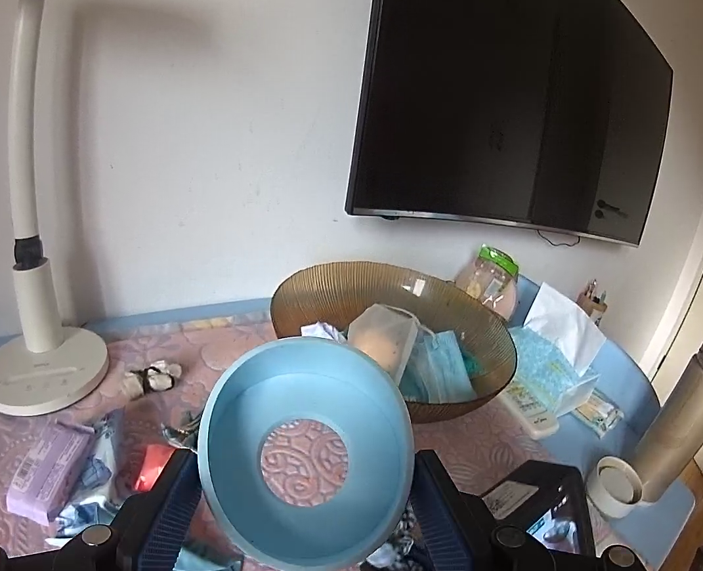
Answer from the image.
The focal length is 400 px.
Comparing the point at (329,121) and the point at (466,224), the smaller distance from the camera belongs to the point at (329,121).
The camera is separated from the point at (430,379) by 370 mm.
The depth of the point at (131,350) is 401 mm.
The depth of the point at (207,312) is 520 mm.
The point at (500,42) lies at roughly 453 mm from the camera.
